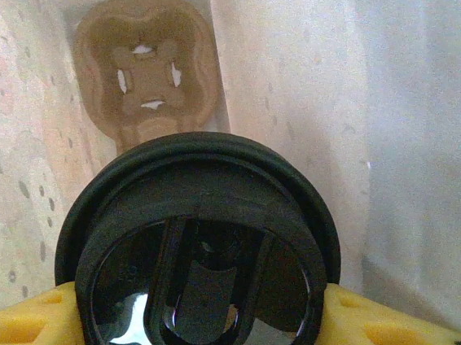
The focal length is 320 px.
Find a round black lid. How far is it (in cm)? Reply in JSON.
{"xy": [199, 249], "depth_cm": 7.6}
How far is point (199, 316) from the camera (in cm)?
8.0
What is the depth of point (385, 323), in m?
0.07
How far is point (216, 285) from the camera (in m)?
0.08
